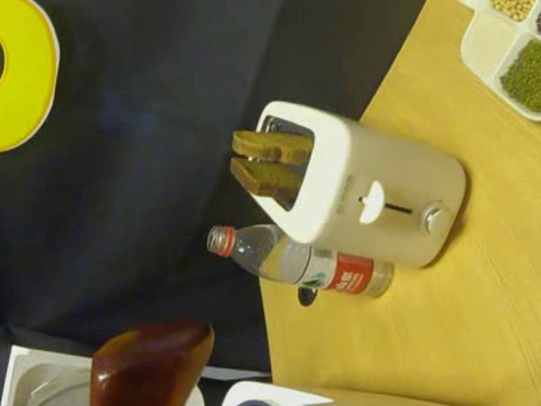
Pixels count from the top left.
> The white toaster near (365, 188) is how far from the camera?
The white toaster near (365, 188) has a depth from the camera of 14.9in.
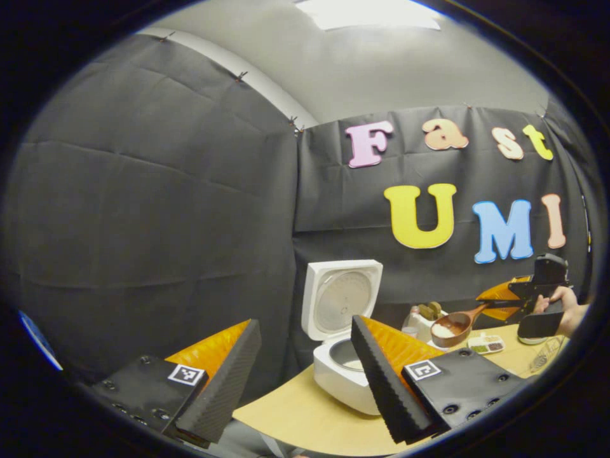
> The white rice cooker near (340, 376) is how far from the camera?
The white rice cooker near (340, 376) has a depth from the camera of 13.9in.
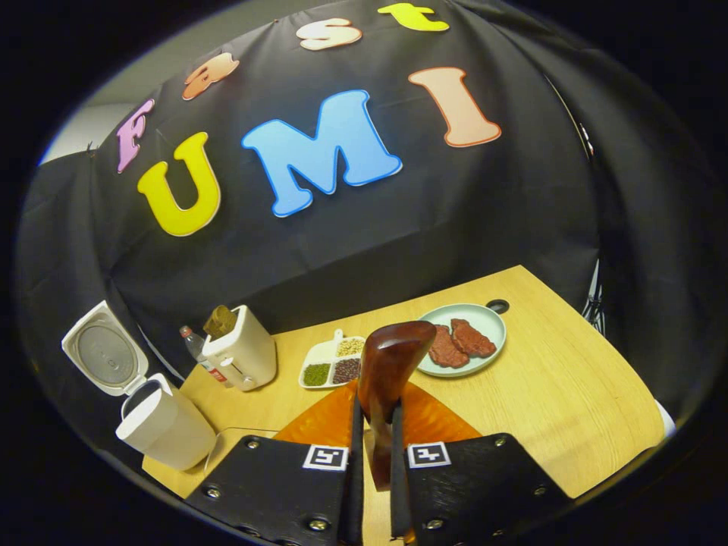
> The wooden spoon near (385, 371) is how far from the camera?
The wooden spoon near (385, 371) has a depth from the camera of 3.6in.
